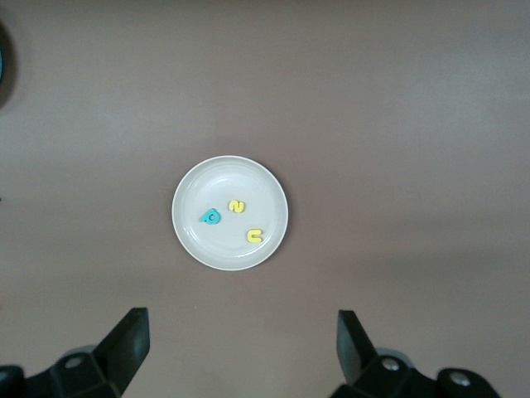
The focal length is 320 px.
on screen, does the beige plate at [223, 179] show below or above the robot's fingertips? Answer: Above.
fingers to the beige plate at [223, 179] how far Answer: Around 411 millimeters.
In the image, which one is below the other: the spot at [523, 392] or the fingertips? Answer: The spot at [523, 392].
